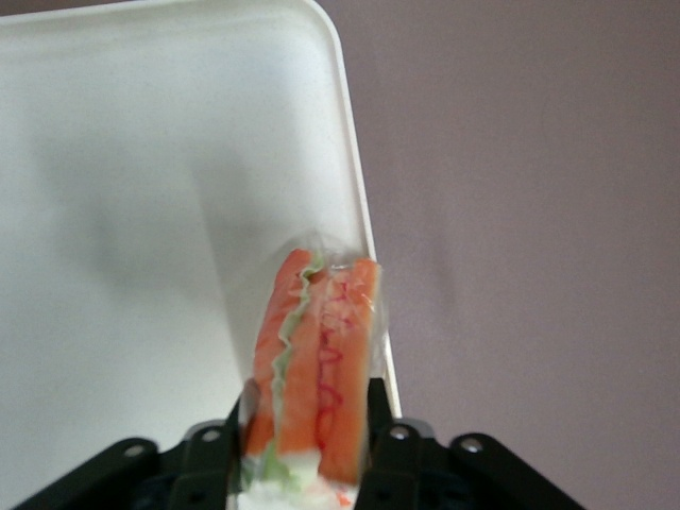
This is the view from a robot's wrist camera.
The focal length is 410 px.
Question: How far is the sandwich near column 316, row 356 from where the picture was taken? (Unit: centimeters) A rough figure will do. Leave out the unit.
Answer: 14

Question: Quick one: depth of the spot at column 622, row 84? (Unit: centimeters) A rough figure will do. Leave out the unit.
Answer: 24

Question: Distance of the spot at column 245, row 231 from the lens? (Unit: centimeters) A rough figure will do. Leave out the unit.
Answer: 22

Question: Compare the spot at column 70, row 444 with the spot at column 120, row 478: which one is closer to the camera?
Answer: spot at column 120, row 478

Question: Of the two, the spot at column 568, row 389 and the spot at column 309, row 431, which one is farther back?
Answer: spot at column 568, row 389

